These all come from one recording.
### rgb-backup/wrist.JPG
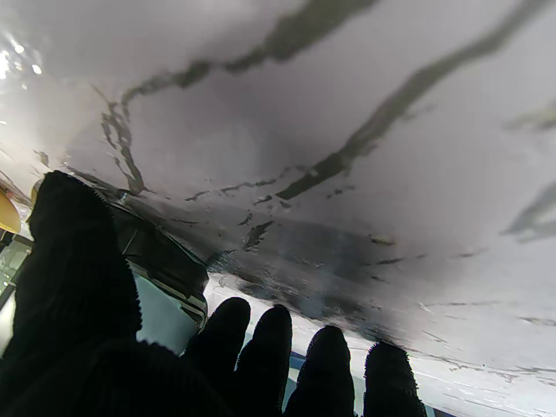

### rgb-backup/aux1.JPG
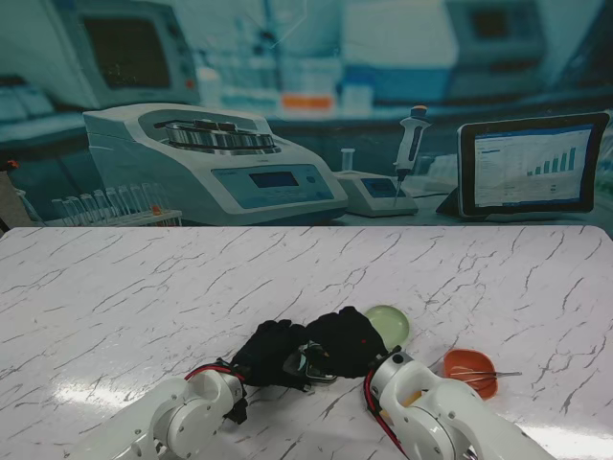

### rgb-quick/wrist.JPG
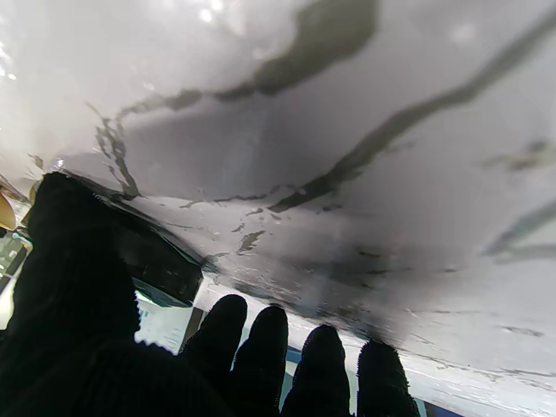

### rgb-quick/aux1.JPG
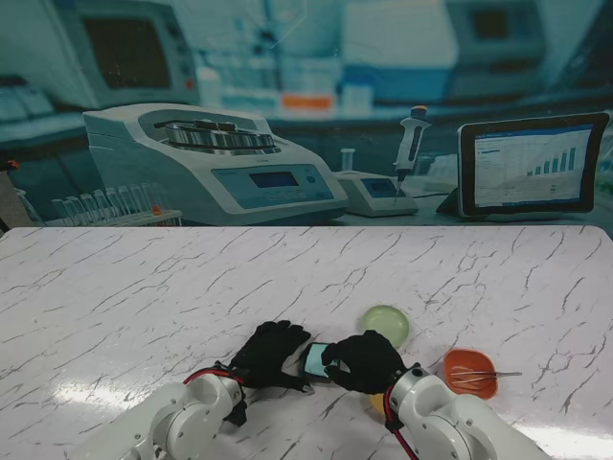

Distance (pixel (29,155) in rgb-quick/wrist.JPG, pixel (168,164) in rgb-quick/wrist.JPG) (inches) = 2.8
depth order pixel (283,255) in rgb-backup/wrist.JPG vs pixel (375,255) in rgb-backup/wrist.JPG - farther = pixel (283,255) in rgb-backup/wrist.JPG
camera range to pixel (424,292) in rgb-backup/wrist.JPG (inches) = 3.2
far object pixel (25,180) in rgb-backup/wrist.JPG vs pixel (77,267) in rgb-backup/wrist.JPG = pixel (25,180) in rgb-backup/wrist.JPG
